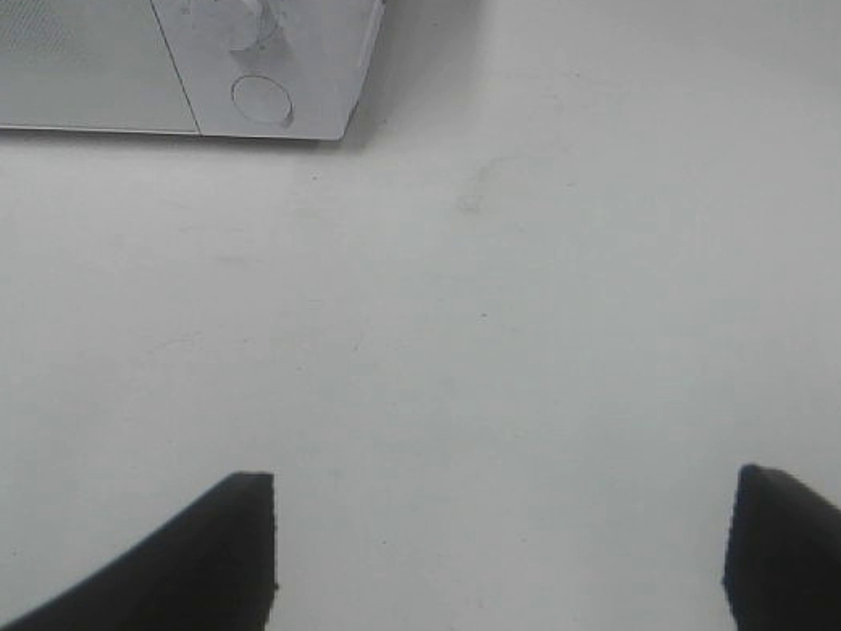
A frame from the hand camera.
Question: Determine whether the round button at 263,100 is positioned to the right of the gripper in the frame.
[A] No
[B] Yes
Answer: [A] No

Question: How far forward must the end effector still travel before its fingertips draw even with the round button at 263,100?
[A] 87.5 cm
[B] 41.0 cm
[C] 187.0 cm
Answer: [B] 41.0 cm

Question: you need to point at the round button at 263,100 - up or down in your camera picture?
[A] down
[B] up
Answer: [B] up

